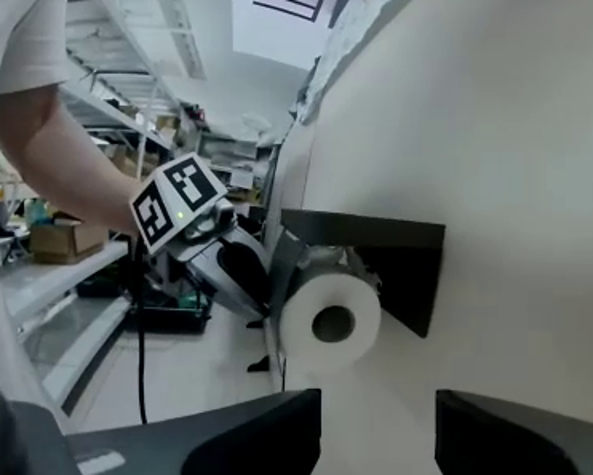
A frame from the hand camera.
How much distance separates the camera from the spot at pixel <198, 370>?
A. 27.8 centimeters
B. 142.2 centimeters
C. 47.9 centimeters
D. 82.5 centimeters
B
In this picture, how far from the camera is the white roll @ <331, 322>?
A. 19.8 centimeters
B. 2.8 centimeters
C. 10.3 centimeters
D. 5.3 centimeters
A
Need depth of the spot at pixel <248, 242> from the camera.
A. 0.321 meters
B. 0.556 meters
A
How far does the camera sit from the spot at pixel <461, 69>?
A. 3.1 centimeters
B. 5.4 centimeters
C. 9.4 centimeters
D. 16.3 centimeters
D
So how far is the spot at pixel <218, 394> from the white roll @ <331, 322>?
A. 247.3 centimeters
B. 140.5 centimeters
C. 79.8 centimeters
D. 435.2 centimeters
B
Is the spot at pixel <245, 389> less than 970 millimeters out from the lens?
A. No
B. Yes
A
